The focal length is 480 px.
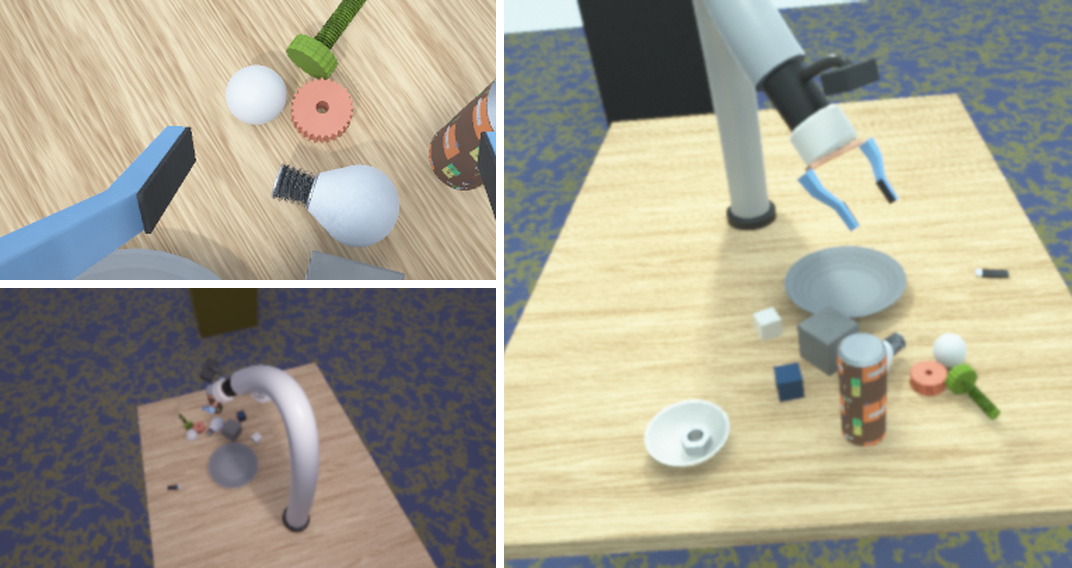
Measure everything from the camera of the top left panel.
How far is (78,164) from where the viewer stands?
38.5 cm

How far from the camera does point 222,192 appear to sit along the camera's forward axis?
36.9 cm

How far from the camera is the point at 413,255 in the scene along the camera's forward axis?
34.2 centimetres

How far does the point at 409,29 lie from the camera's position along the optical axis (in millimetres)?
381

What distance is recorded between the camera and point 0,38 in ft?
1.357

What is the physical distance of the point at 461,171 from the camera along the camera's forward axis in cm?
29.9

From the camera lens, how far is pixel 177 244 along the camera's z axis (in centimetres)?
36.5

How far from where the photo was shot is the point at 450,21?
0.378 metres

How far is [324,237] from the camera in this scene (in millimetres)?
353
